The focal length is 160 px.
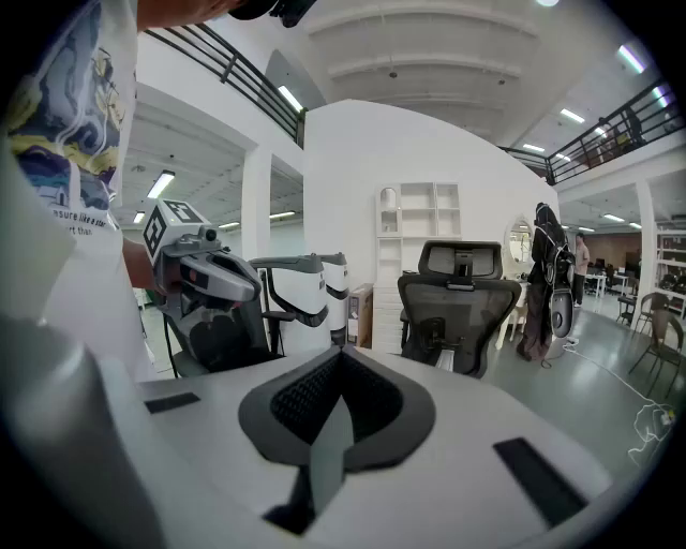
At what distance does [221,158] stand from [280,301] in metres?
2.60

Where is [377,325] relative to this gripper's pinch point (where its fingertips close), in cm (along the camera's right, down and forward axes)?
(36.6, 51.7, 150.7)

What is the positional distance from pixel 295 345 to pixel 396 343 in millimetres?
1049

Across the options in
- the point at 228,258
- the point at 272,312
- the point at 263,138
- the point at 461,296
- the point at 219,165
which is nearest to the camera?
the point at 228,258

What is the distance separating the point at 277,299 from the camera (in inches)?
40.42

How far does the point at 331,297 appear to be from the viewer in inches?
67.30

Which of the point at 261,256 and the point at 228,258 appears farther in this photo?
the point at 261,256

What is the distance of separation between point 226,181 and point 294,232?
207.5 cm

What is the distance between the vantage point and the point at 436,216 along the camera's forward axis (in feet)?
5.33

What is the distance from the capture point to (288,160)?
1.98 metres

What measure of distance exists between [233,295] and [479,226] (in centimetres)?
243.6

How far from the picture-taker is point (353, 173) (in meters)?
2.09

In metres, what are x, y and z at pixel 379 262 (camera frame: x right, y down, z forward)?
(0.465, -0.107, 2.018)

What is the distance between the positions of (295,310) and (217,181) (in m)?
3.23

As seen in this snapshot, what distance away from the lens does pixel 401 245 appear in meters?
1.82

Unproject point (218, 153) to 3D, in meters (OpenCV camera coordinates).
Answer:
(-1.878, -1.756, 1.753)

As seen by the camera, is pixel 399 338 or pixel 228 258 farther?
pixel 399 338

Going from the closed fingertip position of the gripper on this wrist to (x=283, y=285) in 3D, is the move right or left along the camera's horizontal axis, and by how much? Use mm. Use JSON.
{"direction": "left", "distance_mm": 387}

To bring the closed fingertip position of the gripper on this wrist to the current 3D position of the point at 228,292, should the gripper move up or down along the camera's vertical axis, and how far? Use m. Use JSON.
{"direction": "up", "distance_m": 0.028}

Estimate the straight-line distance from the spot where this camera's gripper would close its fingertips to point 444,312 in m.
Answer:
0.74

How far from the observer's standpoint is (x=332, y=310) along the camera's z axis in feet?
5.62

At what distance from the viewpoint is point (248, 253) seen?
1627 mm

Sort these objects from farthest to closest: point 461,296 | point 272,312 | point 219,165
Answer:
point 219,165 → point 272,312 → point 461,296

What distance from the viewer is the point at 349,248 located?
2212mm

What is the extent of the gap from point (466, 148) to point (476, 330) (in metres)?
2.37

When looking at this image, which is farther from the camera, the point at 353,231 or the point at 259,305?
the point at 353,231

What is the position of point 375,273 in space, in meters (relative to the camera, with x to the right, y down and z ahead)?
(0.430, 0.044, 2.117)
